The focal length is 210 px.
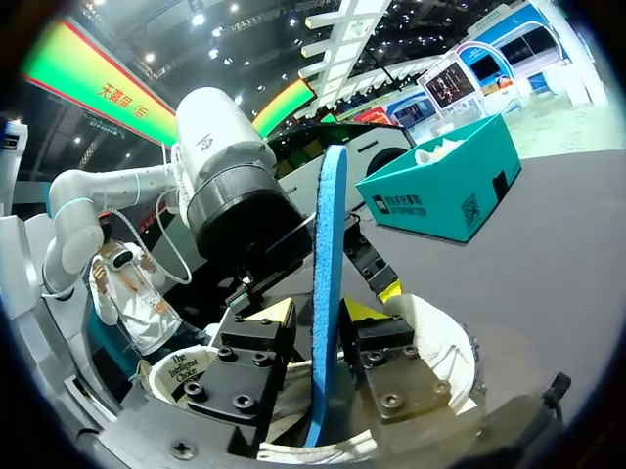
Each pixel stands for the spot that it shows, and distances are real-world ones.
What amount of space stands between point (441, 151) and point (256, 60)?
22.449 ft

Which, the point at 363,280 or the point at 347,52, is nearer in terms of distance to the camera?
the point at 363,280

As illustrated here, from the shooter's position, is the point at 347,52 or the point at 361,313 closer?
the point at 361,313

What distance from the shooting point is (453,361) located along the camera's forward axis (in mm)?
75

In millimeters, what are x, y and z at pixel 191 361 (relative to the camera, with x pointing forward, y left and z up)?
(89, 77, -83)

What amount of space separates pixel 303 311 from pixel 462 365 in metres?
0.363

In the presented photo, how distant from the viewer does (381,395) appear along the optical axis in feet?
0.153

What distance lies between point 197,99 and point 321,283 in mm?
287

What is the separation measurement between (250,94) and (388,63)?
17.887 feet

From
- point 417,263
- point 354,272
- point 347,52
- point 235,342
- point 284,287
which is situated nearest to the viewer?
point 235,342

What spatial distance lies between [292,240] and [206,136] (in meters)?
0.141

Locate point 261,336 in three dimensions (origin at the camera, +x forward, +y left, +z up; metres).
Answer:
(0.072, 0.022, -0.044)

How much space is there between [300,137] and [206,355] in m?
2.710

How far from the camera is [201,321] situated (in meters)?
2.280

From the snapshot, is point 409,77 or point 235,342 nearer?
point 235,342

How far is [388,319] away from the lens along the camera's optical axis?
0.272 feet

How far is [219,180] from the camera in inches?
4.38

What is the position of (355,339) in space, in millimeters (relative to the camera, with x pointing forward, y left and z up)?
(74, -15, -47)

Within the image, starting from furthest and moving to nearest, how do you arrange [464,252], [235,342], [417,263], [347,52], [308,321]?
[347,52] → [308,321] → [417,263] → [464,252] → [235,342]

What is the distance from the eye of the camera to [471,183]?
261 millimetres

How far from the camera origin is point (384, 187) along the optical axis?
1.438 ft

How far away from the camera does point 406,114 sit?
6126 millimetres

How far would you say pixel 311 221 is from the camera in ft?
0.531
